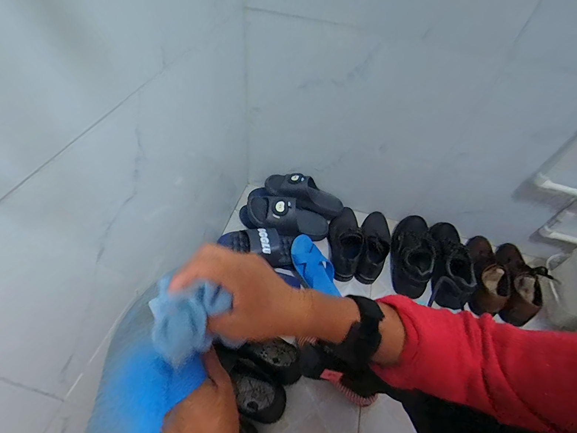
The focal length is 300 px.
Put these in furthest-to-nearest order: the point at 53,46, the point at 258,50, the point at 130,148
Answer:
the point at 258,50 → the point at 130,148 → the point at 53,46

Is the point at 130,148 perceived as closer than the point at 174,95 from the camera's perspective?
Yes

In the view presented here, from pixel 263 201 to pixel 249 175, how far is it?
0.207 metres

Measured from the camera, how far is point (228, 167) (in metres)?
1.032

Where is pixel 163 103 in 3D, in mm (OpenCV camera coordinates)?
(-355, -320, 840)

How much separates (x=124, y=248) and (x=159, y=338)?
57.4cm

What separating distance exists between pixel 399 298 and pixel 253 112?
78.4 centimetres

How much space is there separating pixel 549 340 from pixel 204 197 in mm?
894

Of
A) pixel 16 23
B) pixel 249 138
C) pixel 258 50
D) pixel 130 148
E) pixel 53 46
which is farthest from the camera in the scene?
pixel 249 138

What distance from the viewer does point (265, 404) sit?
673mm

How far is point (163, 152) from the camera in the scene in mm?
896

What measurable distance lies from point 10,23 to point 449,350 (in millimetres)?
495

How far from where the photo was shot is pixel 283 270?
2.977 feet

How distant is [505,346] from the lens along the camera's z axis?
0.937ft

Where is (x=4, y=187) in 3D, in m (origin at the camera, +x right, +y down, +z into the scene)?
(-0.264, -0.027, 0.275)

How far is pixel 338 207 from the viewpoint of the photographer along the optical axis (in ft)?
3.352

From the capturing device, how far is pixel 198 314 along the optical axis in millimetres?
248

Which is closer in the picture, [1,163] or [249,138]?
[1,163]

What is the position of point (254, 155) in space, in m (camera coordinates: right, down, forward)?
(-0.120, -0.216, 1.050)

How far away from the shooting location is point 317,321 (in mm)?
282

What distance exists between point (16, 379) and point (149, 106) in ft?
2.266

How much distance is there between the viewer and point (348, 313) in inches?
11.61

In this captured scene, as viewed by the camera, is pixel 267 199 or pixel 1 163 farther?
pixel 267 199
